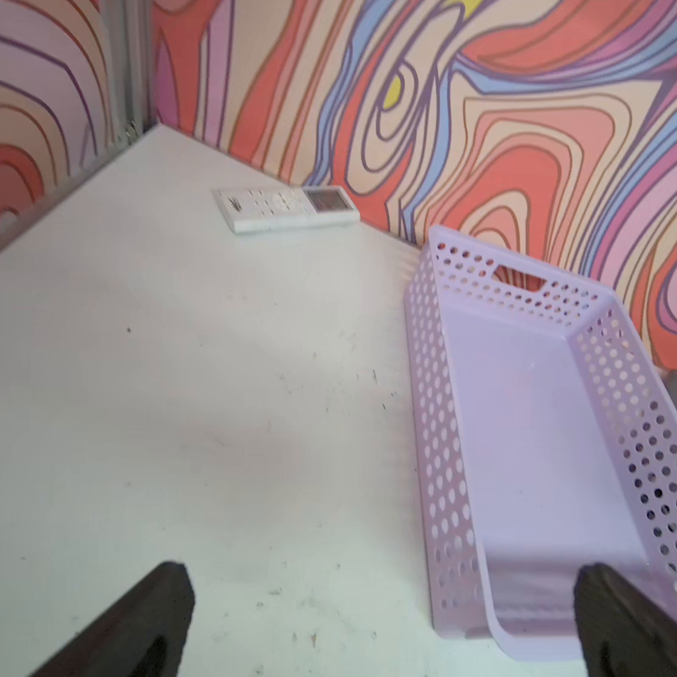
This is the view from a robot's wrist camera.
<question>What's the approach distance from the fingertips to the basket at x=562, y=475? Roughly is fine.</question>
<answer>Approximately 10 inches.</answer>
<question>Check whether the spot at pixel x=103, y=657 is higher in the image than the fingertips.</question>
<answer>No.</answer>
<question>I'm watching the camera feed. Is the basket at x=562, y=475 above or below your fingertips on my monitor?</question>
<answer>In the picture, the basket at x=562, y=475 is above the fingertips.</answer>
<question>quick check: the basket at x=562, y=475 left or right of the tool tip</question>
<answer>Right, I think.</answer>
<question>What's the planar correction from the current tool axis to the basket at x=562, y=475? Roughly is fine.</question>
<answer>You'd move 7 inches to the right and 8 inches down.</answer>
